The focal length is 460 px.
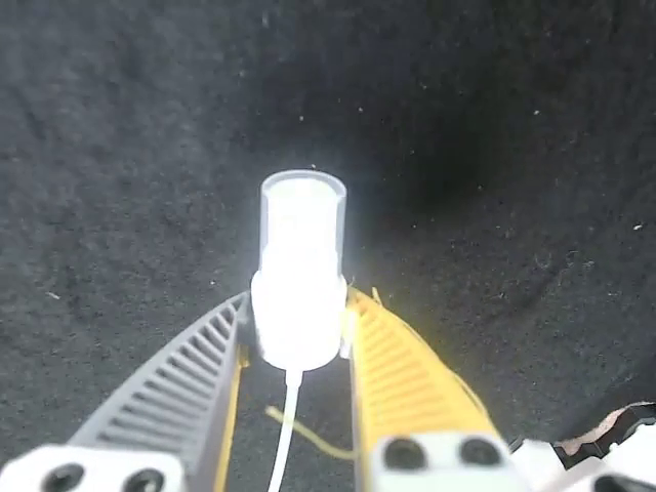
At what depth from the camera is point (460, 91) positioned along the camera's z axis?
11.9cm

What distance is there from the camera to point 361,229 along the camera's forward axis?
5.33 inches

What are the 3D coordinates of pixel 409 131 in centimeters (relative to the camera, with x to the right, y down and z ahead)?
(2.5, -2.8, 12.2)

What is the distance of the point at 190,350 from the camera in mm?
101

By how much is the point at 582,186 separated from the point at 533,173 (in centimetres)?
1.7

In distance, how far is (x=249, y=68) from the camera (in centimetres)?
10.9

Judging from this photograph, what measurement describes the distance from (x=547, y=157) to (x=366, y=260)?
2.30 inches

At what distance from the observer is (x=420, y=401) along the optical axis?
90 millimetres

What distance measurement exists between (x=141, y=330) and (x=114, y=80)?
7.5 cm

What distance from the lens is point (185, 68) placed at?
10.7 centimetres

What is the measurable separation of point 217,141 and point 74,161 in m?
0.035

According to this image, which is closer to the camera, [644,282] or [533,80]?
[533,80]

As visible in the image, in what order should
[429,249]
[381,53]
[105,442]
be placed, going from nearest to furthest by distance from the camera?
[105,442]
[381,53]
[429,249]

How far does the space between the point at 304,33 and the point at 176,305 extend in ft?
0.279

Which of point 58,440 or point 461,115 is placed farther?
point 58,440

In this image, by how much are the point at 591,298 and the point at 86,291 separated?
0.535 feet

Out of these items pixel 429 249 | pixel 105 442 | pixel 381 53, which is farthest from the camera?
pixel 429 249

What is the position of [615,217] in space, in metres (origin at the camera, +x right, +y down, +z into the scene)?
(0.093, -0.007, 0.145)

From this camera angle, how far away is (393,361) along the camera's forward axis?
103mm

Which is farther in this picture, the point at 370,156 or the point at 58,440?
the point at 58,440

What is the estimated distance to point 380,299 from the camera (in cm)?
15.0

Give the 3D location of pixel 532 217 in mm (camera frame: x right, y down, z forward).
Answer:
(65, -6, 141)

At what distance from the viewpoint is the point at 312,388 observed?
0.549 feet
